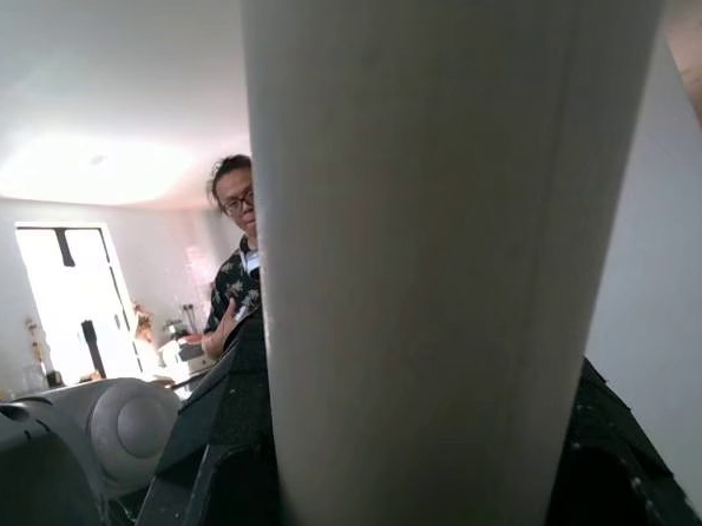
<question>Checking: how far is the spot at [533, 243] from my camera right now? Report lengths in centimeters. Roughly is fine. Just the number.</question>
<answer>5</answer>
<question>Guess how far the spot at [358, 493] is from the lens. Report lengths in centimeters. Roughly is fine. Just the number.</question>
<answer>6</answer>
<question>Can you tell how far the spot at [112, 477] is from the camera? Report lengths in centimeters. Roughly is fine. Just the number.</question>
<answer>25</answer>
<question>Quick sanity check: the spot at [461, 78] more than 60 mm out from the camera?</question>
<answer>nope</answer>
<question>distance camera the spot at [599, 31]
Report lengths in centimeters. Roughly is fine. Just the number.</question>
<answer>5</answer>
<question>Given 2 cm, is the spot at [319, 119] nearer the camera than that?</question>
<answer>nope</answer>
